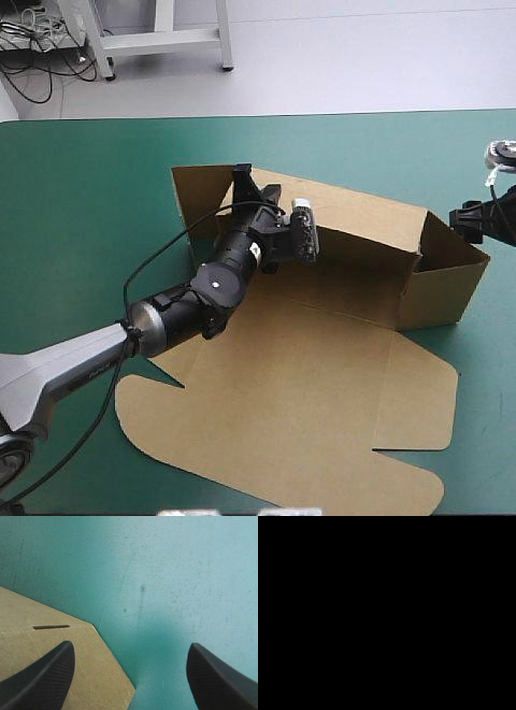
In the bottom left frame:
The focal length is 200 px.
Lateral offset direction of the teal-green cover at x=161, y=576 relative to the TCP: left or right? Right
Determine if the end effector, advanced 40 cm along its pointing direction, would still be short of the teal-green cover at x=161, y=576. No
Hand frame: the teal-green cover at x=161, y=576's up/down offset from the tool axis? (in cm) 1.2 cm up
